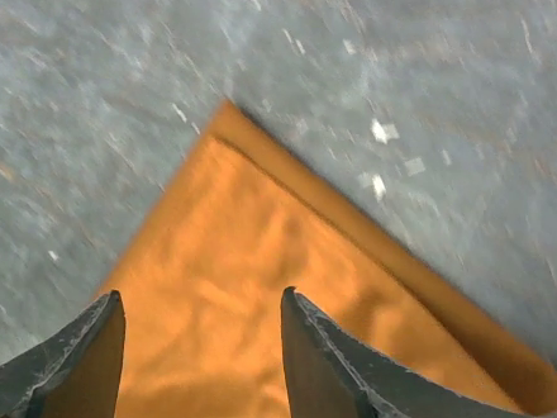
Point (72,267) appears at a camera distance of 339 millimetres.
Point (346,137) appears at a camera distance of 262 millimetres.
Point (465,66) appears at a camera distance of 242 millimetres.
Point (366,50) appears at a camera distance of 265 millimetres.
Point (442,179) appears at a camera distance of 238 millimetres.
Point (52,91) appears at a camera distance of 378 millimetres.
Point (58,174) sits 360 millimetres from the camera.
